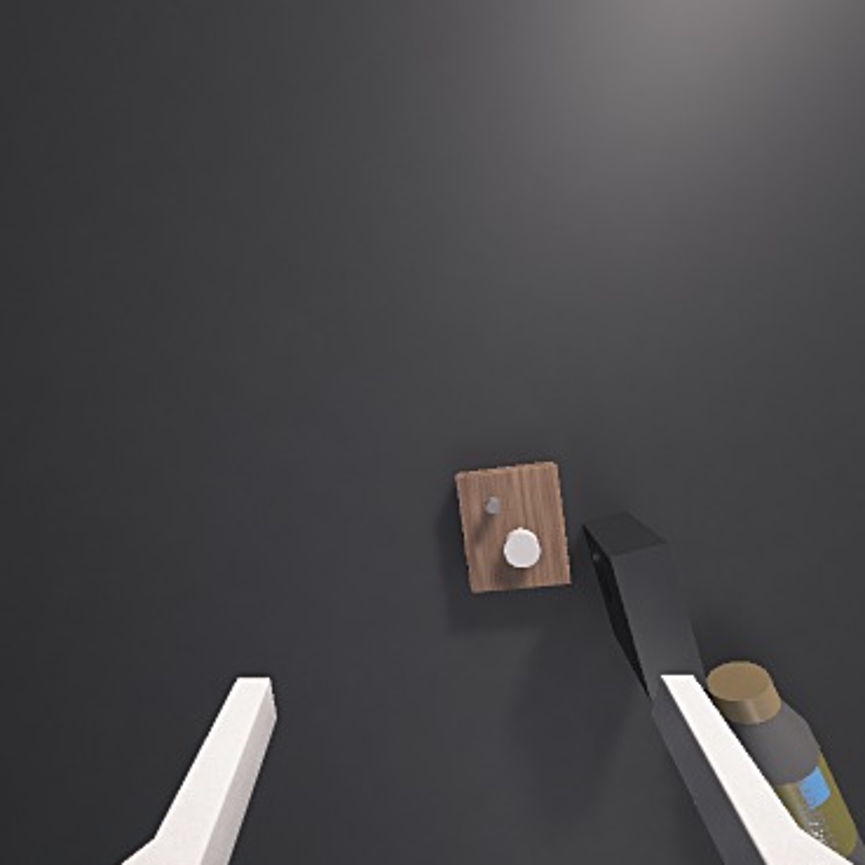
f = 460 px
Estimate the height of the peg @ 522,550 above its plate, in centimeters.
0.9 cm
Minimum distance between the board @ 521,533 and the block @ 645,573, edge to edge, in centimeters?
1.2 cm
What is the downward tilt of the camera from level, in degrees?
82°
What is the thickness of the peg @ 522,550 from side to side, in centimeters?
1.9 cm
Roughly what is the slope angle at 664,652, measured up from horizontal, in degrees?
0°
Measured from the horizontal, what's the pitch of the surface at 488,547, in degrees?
0°
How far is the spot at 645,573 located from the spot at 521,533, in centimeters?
6.3 cm
